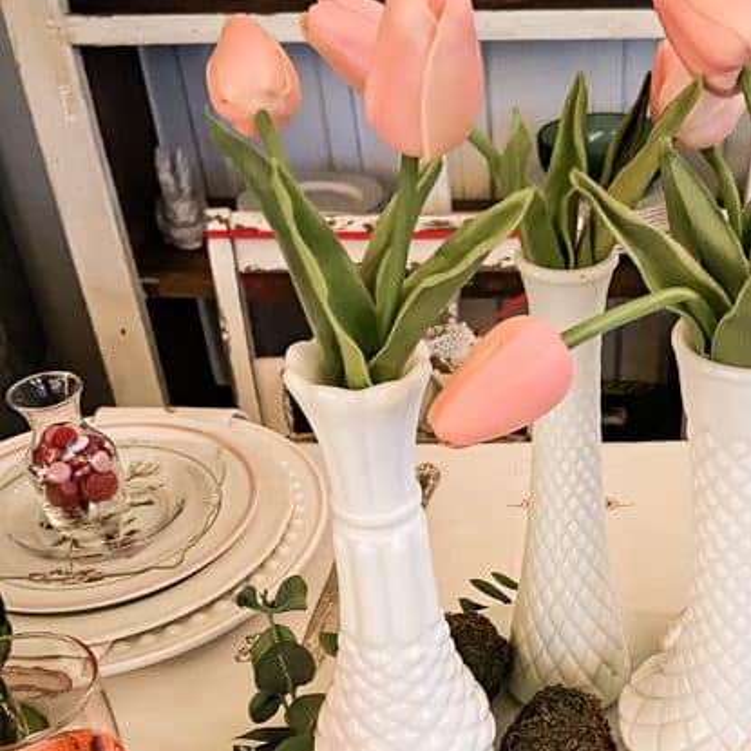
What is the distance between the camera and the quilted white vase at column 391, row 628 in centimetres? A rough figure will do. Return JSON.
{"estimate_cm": 80}

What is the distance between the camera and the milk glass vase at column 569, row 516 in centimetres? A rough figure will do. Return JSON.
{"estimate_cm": 88}

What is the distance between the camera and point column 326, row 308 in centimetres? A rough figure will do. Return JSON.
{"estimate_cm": 72}

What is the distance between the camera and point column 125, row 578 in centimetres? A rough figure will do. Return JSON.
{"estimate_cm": 109}

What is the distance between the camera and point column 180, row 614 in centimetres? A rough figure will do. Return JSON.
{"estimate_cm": 105}

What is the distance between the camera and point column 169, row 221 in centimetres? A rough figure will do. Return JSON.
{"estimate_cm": 207}

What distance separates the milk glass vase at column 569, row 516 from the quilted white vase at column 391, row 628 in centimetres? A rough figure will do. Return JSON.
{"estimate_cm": 12}

